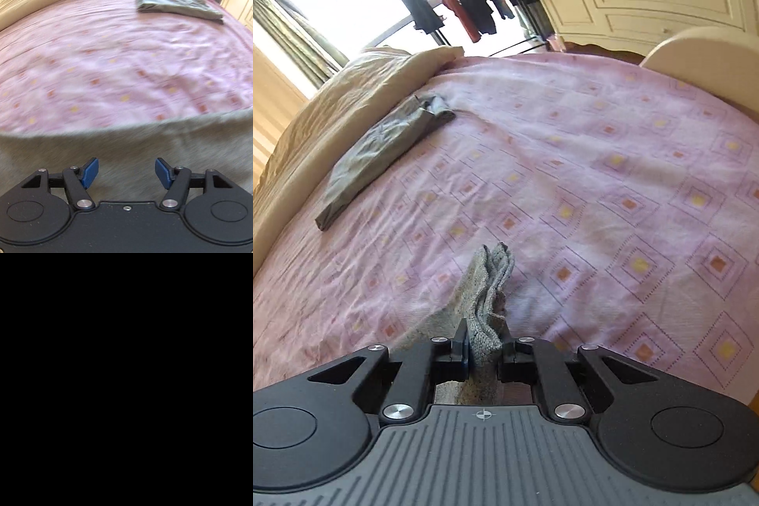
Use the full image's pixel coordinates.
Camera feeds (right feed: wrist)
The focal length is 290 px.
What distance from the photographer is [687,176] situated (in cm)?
19.7

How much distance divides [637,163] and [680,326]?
0.145 m

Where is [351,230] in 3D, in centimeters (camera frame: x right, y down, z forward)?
(-24.3, -3.7, 41.2)

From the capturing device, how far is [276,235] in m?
0.649

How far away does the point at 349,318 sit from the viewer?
29.9 cm

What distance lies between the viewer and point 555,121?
0.317 meters

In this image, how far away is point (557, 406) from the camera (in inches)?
2.32

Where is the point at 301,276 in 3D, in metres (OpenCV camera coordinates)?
(-0.375, 0.041, 0.438)

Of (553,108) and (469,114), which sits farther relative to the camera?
(469,114)

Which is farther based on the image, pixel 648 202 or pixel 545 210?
pixel 545 210

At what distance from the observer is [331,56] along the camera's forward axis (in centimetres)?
158.8

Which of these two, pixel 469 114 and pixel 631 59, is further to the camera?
pixel 631 59

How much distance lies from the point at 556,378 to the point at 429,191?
31.9 cm

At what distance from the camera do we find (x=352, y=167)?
0.493 metres

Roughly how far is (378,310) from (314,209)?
0.473 m

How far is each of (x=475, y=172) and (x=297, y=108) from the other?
204.5cm

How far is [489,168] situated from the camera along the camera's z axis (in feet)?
1.051
